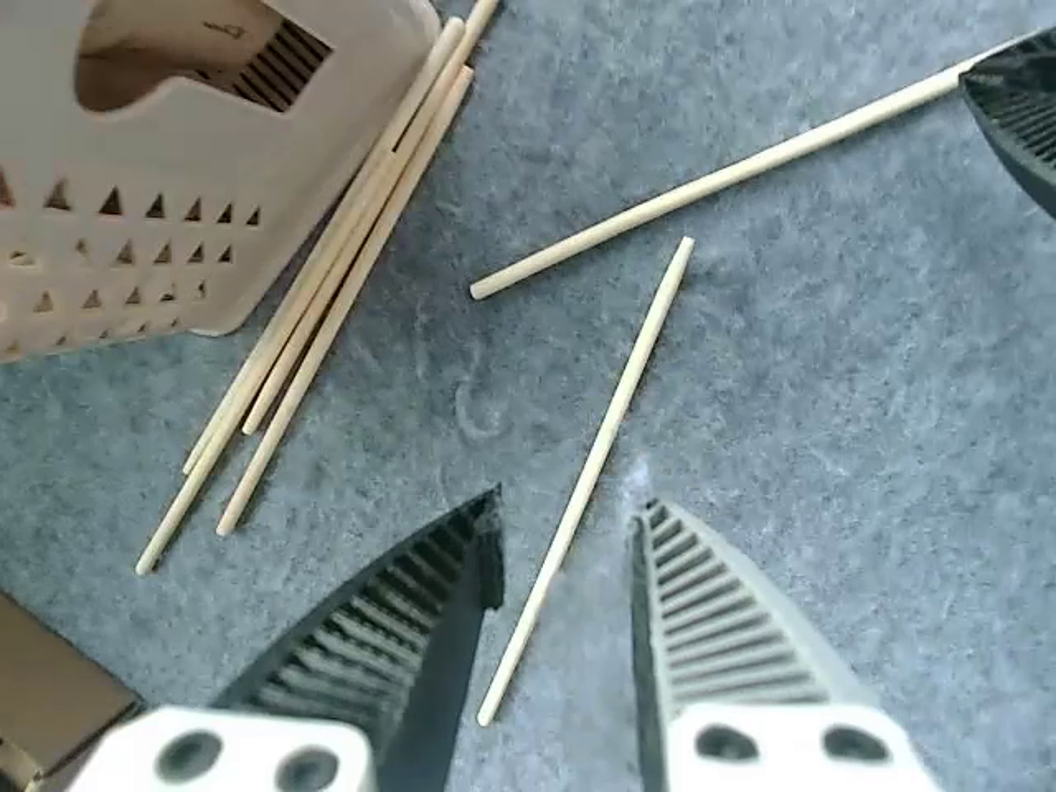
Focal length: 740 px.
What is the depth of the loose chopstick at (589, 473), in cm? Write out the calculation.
Physical span ≈ 19.0 cm
Edge pixels: (484, 724), (689, 238)
Apparent span = sqrt((689 - 484)^2 + (724 - 238)^2) = 527 px
Distance = focal length * physical span / apparent span = 740 * 19.0 / 527 = 26.7 cm
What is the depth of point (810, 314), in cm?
23.6
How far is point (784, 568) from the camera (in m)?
0.250
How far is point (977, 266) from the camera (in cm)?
22.5
